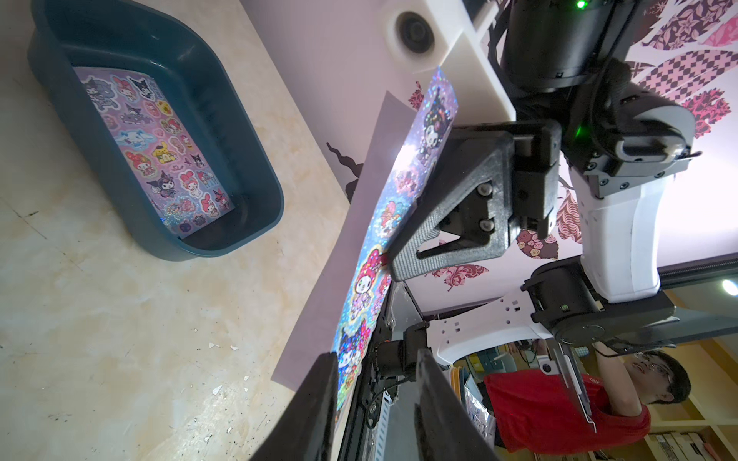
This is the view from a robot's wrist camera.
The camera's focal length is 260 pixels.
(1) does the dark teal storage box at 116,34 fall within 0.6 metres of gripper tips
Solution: Yes
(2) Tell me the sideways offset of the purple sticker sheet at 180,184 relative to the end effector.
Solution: Left 0.216 metres
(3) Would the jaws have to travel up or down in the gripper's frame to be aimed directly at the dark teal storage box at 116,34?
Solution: Up
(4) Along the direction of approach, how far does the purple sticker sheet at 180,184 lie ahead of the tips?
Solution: 0.215 metres
